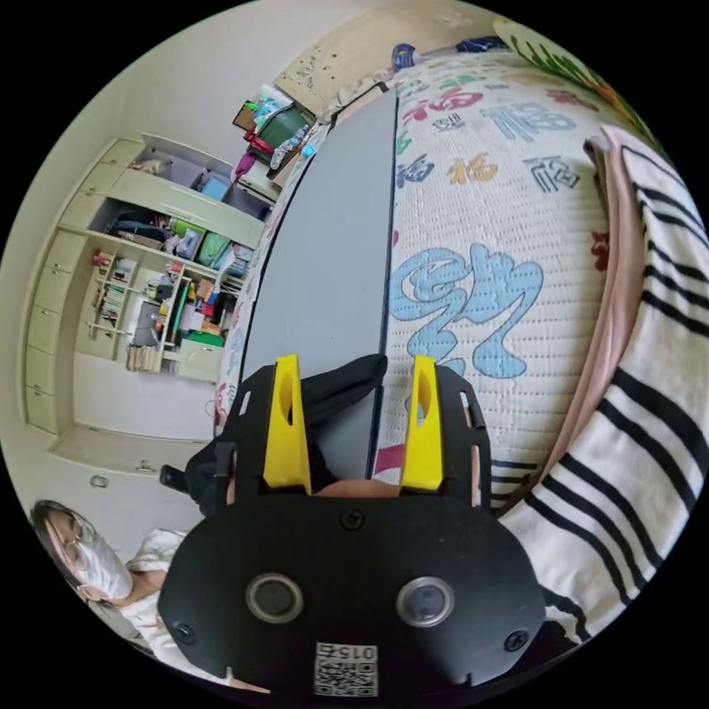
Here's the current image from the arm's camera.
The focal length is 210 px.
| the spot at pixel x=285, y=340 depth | 330 millimeters |
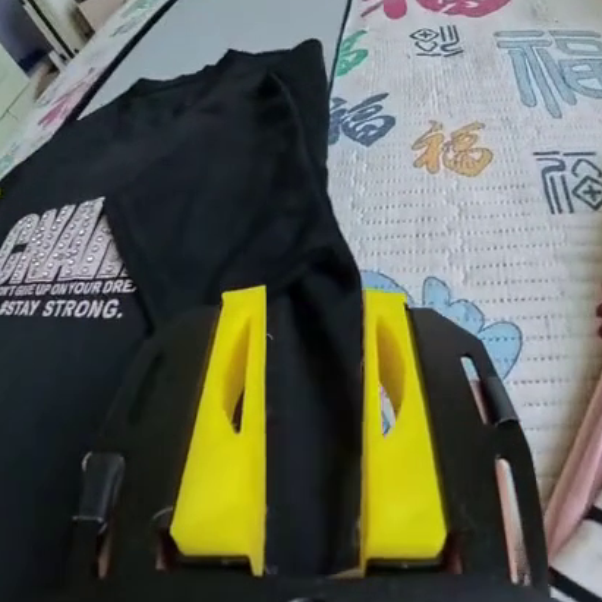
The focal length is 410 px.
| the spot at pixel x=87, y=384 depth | 283 millimeters |
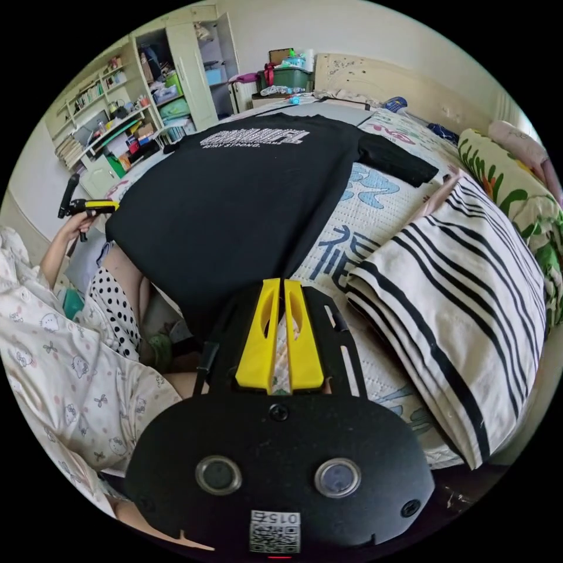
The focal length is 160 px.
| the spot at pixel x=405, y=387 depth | 108 millimeters |
